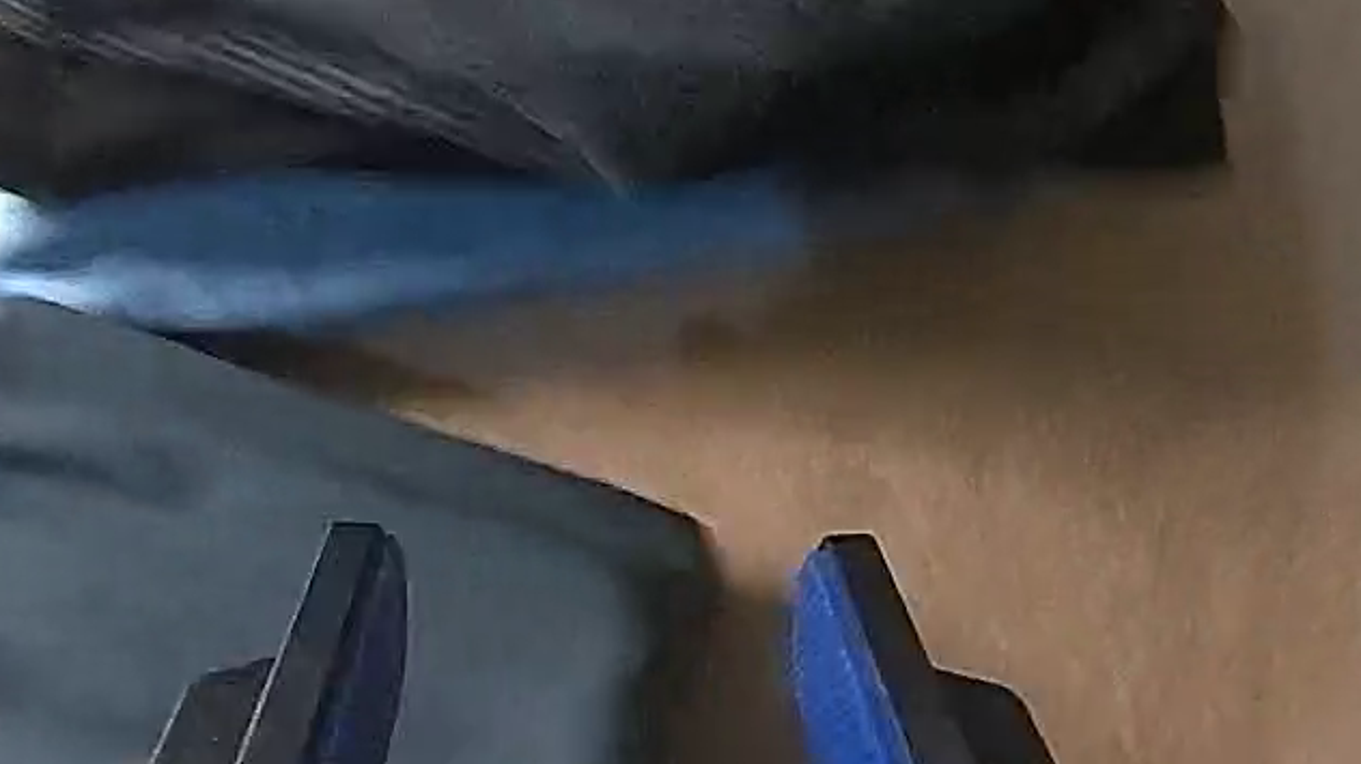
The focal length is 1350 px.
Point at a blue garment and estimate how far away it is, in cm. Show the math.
Pixel: (293, 250)
Edge pixels: (402, 177), (407, 312)
Size in the image = sqrt((407 - 402)^2 + (312 - 177)^2) = 135 px
Actual size ≈ 2.1 cm
Depth = focal length * actual size / size in the image = 1350 * 2.1 / 135 = 21.0 cm
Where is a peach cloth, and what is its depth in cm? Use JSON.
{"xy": [1357, 493], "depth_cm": 17.4}
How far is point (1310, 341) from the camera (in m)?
0.190
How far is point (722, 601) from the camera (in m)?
0.190
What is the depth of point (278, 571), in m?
0.192
